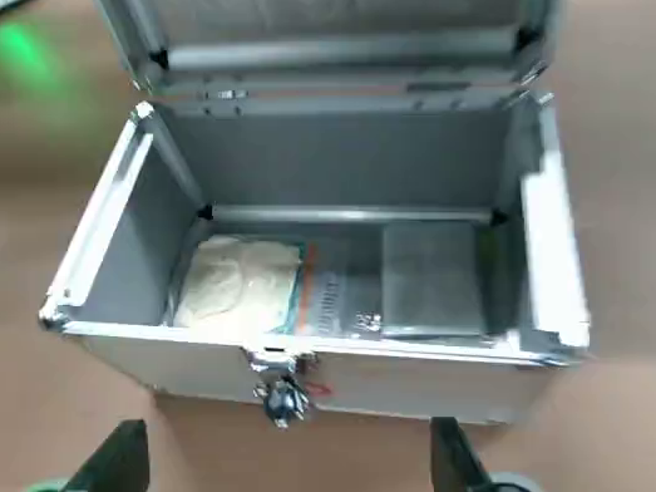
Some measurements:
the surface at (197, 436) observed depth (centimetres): 31.5
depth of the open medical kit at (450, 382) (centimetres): 22.5
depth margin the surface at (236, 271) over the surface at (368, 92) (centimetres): 7.6
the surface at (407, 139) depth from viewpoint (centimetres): 31.1
